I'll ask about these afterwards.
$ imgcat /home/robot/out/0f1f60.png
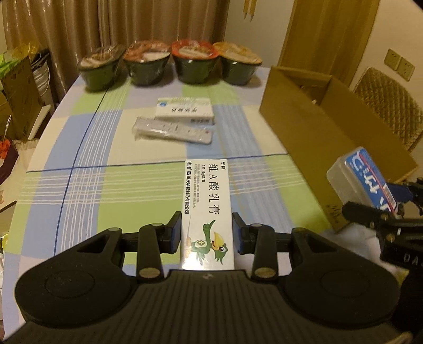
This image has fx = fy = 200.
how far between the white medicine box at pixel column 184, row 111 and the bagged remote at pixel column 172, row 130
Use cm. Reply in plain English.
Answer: Best guess: 5.7cm.
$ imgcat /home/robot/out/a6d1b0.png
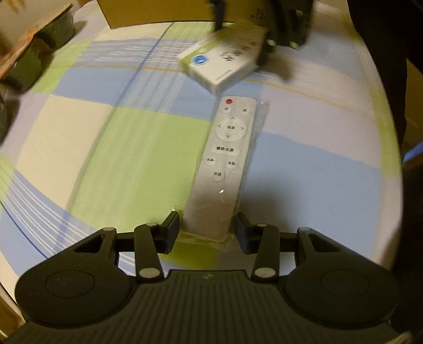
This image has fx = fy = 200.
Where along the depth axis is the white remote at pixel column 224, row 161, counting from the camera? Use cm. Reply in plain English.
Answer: Estimated at 16.6cm.
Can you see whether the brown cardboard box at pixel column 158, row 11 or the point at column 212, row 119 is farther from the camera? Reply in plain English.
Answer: The brown cardboard box at pixel column 158, row 11 is deeper.
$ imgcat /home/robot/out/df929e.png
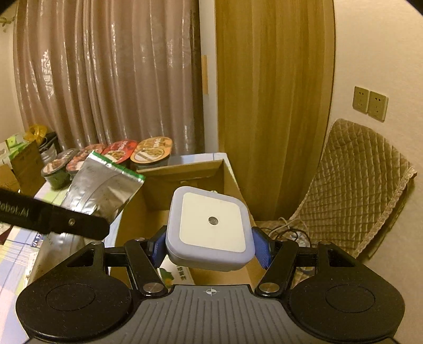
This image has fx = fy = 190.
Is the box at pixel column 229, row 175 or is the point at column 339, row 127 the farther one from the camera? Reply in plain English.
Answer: I'd go with the point at column 339, row 127.
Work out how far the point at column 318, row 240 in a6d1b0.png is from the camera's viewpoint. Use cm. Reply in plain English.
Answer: It's about 8.0cm away.
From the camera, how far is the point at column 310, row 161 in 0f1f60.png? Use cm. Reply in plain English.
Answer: About 31.9cm.
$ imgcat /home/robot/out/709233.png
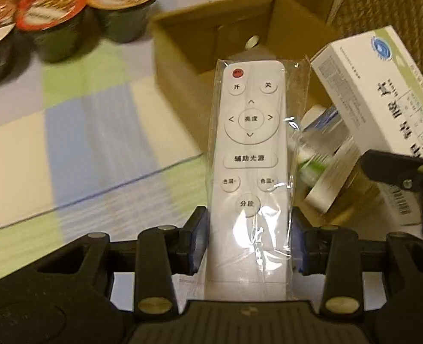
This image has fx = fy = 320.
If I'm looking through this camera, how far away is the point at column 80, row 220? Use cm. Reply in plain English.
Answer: Estimated at 36.5cm.
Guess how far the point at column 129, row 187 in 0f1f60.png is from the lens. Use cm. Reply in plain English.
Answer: 29.6cm.
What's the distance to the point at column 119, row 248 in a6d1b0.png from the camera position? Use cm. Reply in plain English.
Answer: Maybe 8.7cm.
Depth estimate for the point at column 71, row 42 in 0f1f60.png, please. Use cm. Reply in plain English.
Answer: It's about 92.7cm away.
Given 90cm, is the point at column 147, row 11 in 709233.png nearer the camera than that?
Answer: yes
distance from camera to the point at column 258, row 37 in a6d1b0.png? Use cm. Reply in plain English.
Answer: Estimated at 20.6cm.
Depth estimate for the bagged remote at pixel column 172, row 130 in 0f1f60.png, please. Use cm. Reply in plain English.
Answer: Somewhere near 36.9cm.
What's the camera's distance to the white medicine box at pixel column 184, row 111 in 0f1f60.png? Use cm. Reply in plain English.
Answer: The white medicine box at pixel column 184, row 111 in 0f1f60.png sits about 39.7cm away.
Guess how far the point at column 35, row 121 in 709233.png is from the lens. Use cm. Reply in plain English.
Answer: Looks like 43.8cm.
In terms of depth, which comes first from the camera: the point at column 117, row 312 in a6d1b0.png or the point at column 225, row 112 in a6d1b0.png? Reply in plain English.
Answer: I'd say the point at column 117, row 312 in a6d1b0.png.
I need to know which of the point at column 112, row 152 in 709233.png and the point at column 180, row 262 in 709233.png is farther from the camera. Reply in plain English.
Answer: The point at column 112, row 152 in 709233.png, I'd say.
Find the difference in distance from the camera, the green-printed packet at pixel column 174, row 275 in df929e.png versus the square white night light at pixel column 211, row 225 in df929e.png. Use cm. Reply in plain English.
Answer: I'd say 20.0cm.
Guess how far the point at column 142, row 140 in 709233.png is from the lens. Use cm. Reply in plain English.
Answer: It's 43.3cm away.
